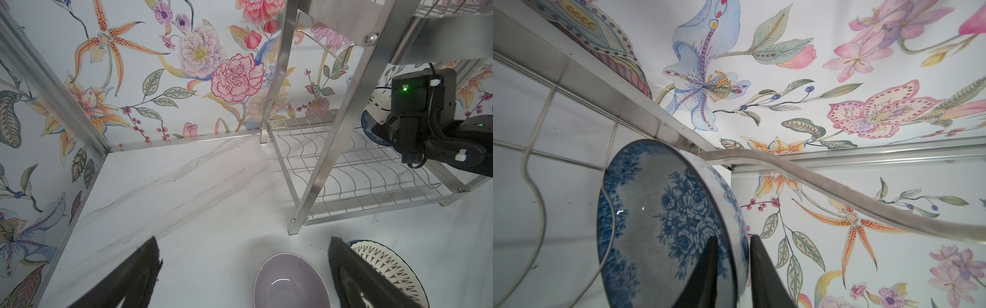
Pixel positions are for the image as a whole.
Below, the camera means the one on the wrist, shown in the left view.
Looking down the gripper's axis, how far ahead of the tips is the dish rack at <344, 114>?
10.3cm or so.
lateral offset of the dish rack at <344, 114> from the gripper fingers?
I'd say 10.0cm right.
